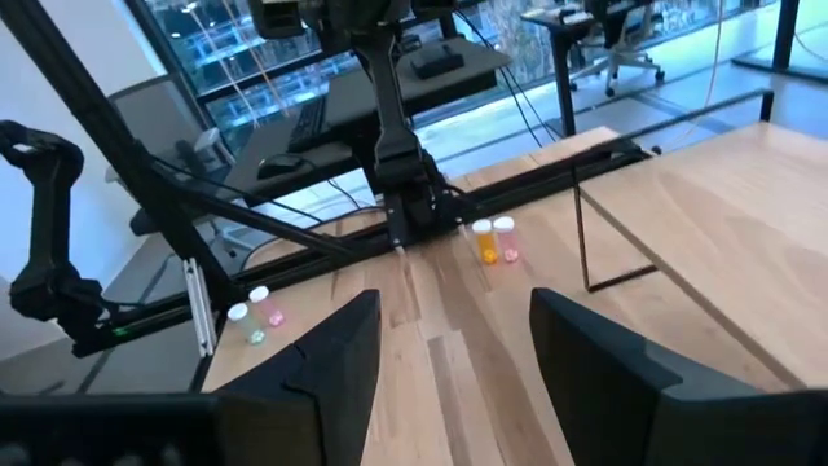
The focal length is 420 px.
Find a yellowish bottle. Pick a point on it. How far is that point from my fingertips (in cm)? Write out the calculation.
Where the fingertips would meet: pixel (463, 304), depth ≈ 10.9 cm
Yellowish bottle: pixel (481, 227), depth ≈ 58.3 cm
Forward = object depth - fingertip depth = 58.3 - 10.9 = 47.4 cm
Right of the fingertips ≈ 7.2 cm
Down from the fingertips ≈ -2.6 cm
Straight-line distance = √(forward² + right² + down²) = √(47.4² + 7.2² + (-2.6)²) = 48.0 cm
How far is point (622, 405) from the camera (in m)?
0.066
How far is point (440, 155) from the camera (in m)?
3.073
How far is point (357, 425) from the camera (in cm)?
8.0
